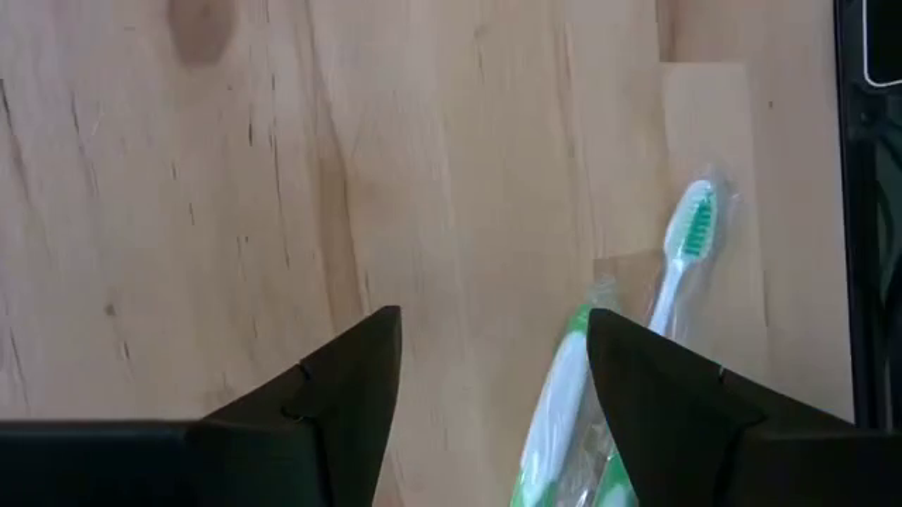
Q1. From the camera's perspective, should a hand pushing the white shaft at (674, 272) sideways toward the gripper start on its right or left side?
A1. right

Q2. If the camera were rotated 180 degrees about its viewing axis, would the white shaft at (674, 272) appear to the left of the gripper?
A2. yes

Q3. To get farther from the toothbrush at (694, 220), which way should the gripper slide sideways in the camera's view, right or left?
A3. left

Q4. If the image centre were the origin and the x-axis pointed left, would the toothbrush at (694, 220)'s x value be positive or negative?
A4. negative

